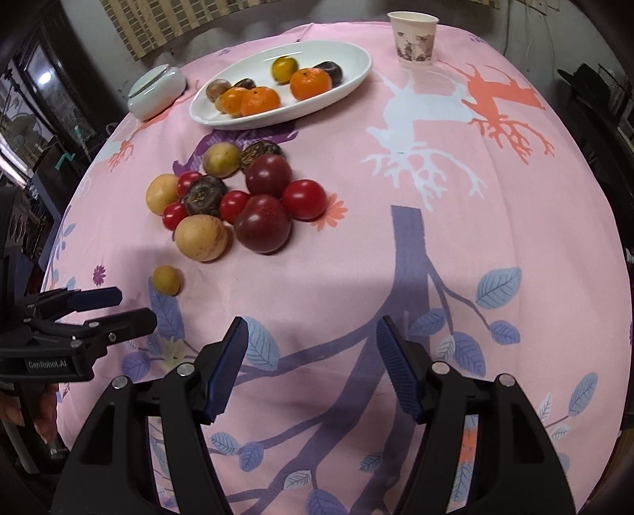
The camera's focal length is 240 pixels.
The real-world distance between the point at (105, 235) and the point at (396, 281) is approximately 0.361 metres.
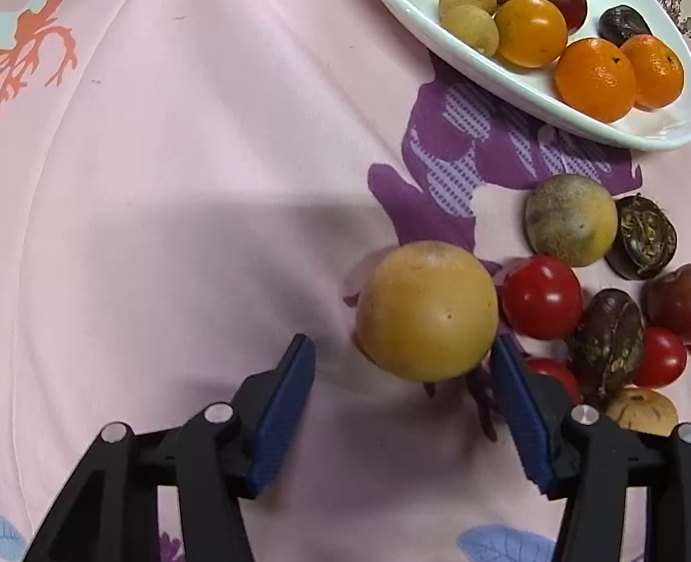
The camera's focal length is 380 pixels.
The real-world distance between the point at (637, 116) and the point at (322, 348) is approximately 0.216 metres.
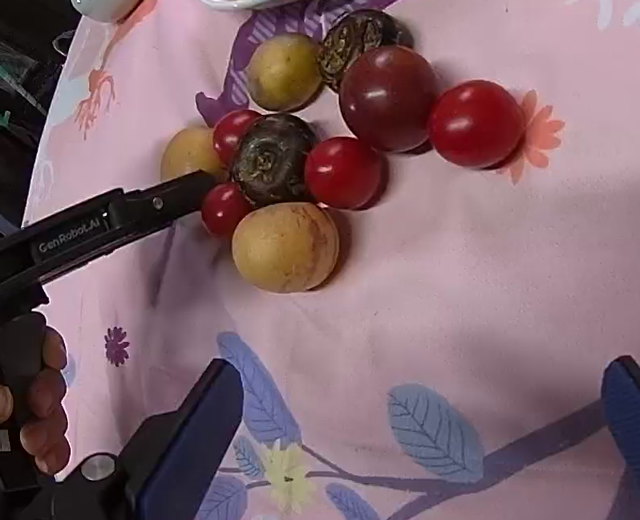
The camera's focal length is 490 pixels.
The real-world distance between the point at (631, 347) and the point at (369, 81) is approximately 0.125 metres.
